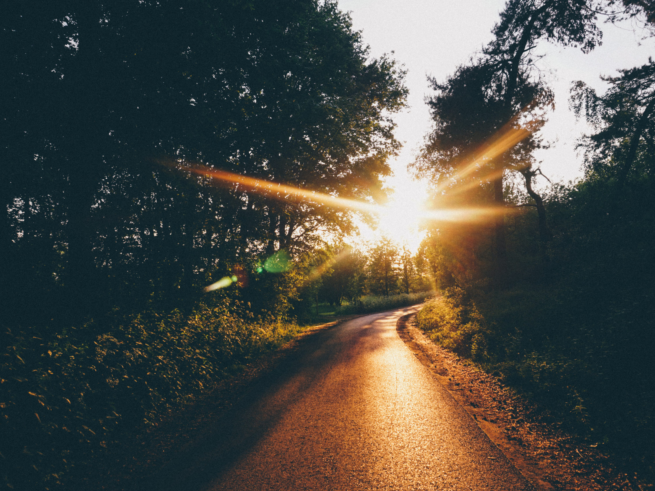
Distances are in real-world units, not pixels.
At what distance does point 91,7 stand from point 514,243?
26609mm

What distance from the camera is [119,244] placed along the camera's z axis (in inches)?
282

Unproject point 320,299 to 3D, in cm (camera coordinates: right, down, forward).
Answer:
(-124, 831, 4513)

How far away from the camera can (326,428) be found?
4.50m

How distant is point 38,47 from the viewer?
573 centimetres

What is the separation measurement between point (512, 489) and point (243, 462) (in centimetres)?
305

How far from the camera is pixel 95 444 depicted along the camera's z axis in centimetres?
419

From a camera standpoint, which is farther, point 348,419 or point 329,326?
point 329,326

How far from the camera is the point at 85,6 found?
241 inches

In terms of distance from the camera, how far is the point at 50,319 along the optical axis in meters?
5.35

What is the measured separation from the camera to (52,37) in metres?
5.94

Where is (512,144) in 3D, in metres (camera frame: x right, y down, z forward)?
(9.87, -5.41, 15.84)

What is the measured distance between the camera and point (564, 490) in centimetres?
320

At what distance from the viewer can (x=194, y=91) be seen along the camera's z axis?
7.75 metres

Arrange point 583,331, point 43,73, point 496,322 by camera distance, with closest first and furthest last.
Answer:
1. point 43,73
2. point 583,331
3. point 496,322

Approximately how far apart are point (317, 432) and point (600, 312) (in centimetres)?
806

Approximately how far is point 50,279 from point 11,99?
3.49 meters

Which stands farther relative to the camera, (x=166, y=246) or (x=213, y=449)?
(x=166, y=246)

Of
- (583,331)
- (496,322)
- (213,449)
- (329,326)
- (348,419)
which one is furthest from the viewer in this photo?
(329,326)

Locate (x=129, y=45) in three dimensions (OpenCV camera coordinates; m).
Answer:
(-4.48, -4.51, 6.52)

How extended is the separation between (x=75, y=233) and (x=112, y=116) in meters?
2.78

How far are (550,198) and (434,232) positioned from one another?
1837 centimetres

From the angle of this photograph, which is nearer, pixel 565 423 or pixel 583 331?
pixel 565 423
